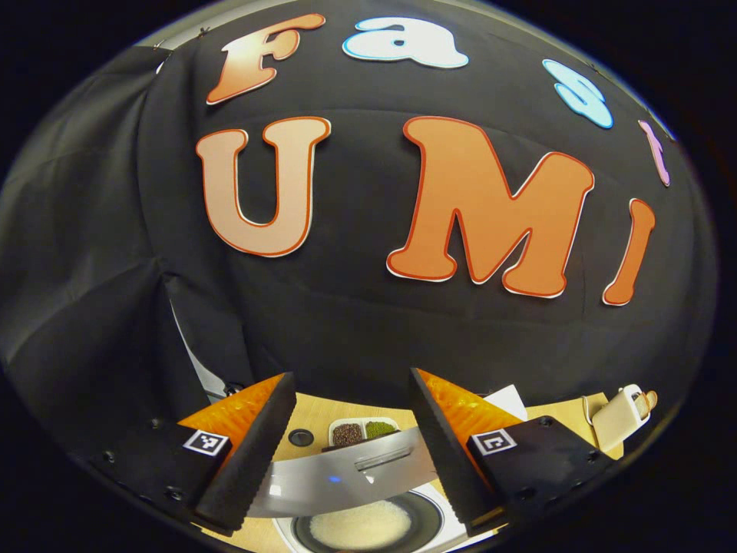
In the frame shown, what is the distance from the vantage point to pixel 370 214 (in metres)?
0.381

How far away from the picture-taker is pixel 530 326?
425 millimetres

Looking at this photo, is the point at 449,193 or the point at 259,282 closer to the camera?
the point at 449,193

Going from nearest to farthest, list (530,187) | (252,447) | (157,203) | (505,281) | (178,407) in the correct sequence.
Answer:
1. (252,447)
2. (530,187)
3. (505,281)
4. (157,203)
5. (178,407)

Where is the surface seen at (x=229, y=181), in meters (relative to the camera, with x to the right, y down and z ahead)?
(-0.271, -0.217, 0.398)

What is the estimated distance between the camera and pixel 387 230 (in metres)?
0.388

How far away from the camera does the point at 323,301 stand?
47.9cm

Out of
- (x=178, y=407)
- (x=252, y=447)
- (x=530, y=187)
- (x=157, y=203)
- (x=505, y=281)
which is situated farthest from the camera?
(x=178, y=407)

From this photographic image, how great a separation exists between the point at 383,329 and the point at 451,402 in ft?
1.235

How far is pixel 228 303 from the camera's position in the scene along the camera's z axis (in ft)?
2.008

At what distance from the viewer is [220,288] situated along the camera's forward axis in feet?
1.907

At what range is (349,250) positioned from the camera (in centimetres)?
41.7

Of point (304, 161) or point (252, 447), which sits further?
point (304, 161)

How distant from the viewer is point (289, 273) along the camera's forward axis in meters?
0.467

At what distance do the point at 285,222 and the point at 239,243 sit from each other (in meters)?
0.137

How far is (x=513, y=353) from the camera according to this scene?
46.0 centimetres

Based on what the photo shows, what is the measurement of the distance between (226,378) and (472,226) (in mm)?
955

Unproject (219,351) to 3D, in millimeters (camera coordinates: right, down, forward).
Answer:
(-504, 294, 692)

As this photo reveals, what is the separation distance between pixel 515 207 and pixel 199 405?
1.252m

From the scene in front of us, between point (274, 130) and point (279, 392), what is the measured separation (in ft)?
1.436

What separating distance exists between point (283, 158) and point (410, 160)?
0.211 meters

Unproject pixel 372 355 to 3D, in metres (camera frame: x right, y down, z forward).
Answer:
(0.012, 0.197, 0.516)

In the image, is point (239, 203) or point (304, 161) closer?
point (304, 161)
